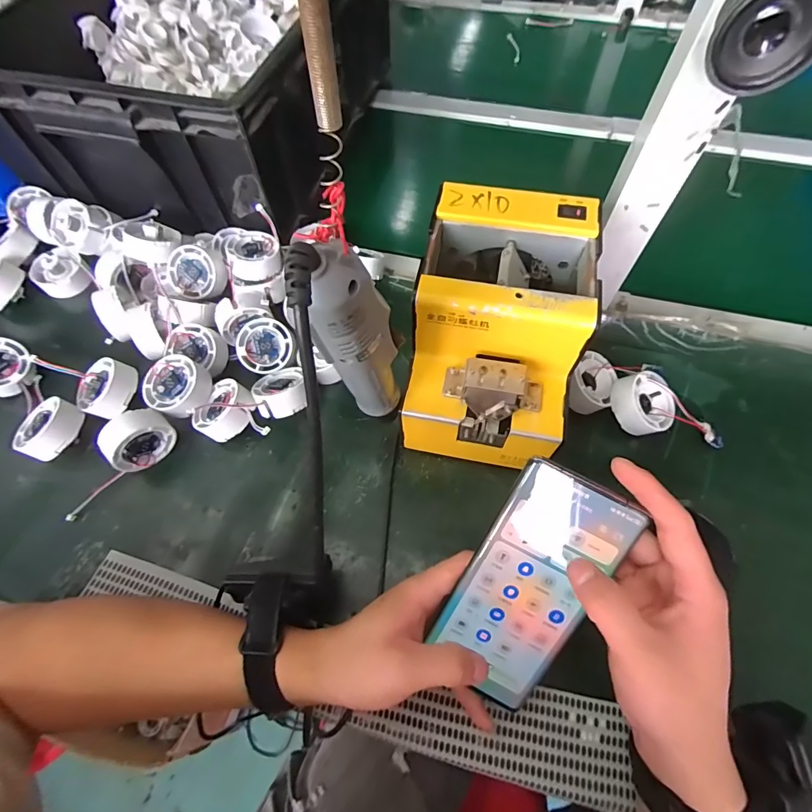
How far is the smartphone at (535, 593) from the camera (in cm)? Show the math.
Opposite edges: (616, 493), (478, 690)
True span parallel to the image plane ≈ 14.8 cm
Apparent span = sqrt((616 - 478)^2 + (690 - 493)^2) = 241 px
Focal length ≈ 430 px
Depth = focal length * true span / apparent span = 430 * 14.8 / 241 = 26.4 cm
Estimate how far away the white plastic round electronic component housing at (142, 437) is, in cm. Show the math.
Opposite edges: (107, 461), (165, 417)
True span parallel to the image plane ≈ 6.5 cm
Apparent span = sqrt((165 - 107)^2 + (461 - 417)^2) = 73 px
Depth = focal length * true span / apparent span = 430 * 6.5 / 73 = 38.3 cm
